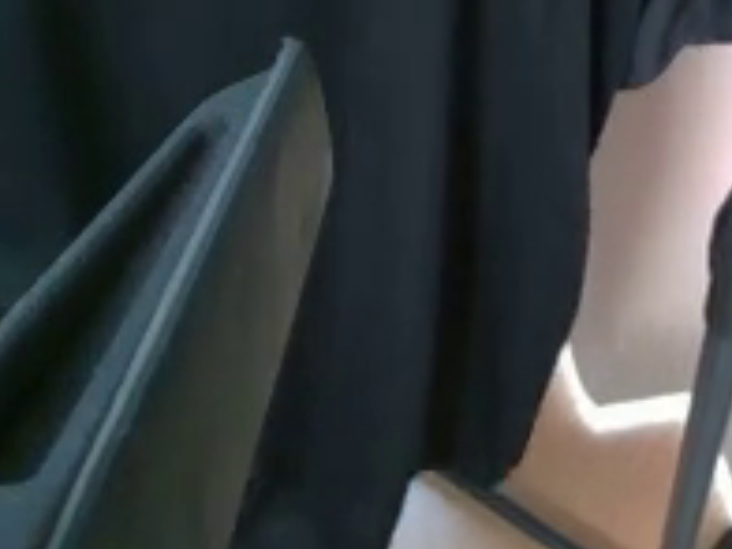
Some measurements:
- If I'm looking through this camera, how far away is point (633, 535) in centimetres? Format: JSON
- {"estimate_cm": 123.4}
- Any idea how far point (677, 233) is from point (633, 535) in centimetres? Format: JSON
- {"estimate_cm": 35.5}
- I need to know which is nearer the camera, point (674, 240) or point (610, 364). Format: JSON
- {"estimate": "point (674, 240)"}
